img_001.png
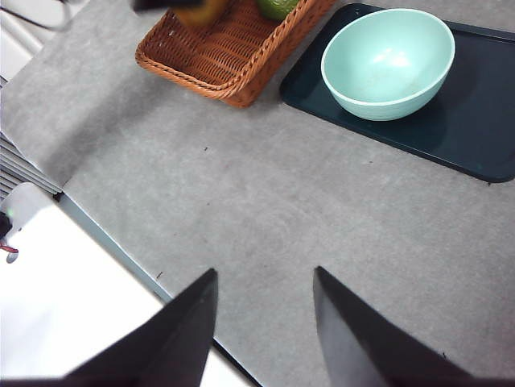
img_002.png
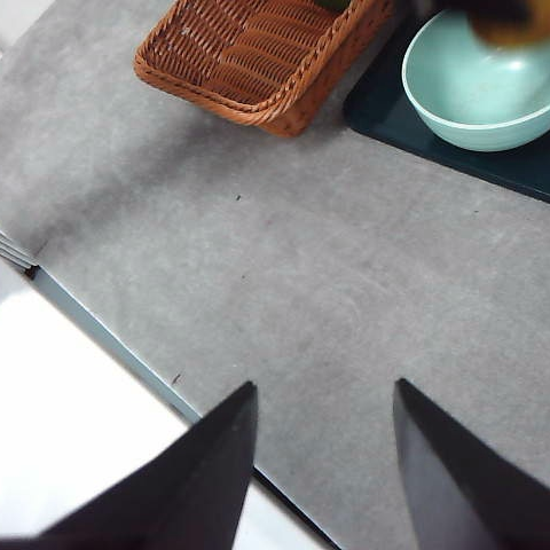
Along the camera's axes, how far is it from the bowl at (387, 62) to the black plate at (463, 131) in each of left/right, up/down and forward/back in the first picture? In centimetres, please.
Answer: 5.4 cm right, 8.4 cm down, 5.4 cm back
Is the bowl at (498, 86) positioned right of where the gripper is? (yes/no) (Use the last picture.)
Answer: yes
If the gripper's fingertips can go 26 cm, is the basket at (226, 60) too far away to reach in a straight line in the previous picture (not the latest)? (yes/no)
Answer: yes
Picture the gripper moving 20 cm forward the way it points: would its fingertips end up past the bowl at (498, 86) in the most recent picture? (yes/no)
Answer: no
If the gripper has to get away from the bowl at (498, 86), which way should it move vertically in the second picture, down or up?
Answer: down
